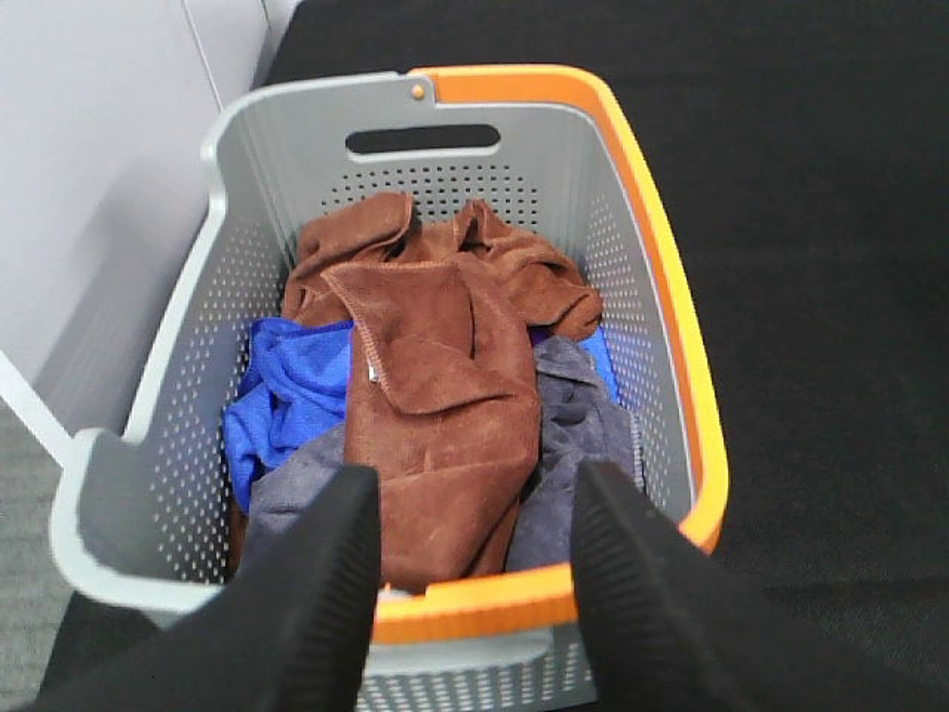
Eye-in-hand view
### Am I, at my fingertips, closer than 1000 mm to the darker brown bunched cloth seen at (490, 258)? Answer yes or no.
yes

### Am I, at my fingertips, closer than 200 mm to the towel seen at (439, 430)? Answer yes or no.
no

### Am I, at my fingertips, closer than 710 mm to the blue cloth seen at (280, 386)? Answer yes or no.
yes

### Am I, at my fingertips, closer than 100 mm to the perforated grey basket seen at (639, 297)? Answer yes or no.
no

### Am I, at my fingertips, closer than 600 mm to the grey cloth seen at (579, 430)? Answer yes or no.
yes

